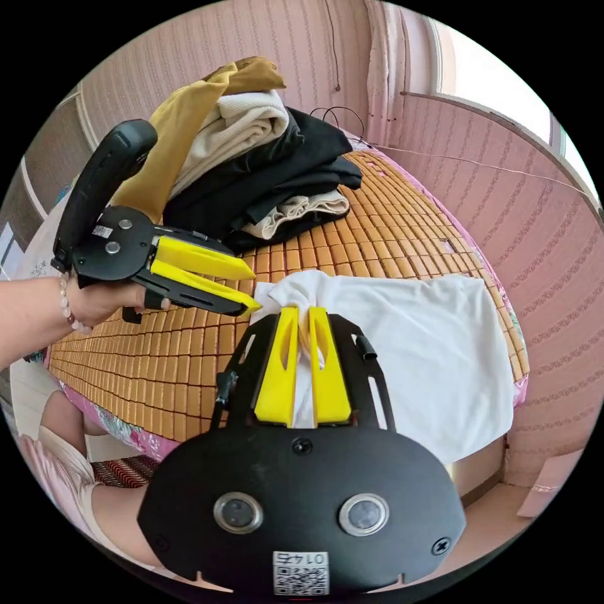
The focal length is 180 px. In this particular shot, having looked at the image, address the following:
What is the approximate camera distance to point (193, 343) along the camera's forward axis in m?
0.225

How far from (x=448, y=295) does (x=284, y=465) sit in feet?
0.832

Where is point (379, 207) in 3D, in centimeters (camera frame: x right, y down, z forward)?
(16.3, -21.7, 32.9)

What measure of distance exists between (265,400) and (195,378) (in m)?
0.198

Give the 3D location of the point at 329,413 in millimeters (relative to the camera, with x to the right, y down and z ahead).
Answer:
(10, 38, 59)

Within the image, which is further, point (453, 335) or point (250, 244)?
point (250, 244)

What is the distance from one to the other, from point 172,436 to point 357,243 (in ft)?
1.344

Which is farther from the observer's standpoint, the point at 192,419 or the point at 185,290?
the point at 192,419

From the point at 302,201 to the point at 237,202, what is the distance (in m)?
0.103

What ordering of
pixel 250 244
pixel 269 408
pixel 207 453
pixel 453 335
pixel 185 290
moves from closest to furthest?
1. pixel 207 453
2. pixel 269 408
3. pixel 185 290
4. pixel 453 335
5. pixel 250 244

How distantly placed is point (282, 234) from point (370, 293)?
6.86 inches

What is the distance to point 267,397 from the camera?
6.5cm

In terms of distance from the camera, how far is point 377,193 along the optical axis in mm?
357

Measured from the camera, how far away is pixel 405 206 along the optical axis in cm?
32.9

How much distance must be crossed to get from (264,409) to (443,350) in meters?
0.207

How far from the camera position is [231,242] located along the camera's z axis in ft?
0.866

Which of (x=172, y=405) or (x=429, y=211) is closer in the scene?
(x=172, y=405)

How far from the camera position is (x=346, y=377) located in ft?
0.236

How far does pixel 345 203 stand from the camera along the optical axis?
27.8 centimetres

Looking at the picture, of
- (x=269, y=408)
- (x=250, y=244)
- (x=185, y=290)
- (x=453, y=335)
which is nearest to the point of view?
(x=269, y=408)

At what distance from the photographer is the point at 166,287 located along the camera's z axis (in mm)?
103

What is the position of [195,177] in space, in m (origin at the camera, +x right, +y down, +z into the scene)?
(-0.156, -0.189, 0.187)

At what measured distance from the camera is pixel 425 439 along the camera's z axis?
12.8 centimetres
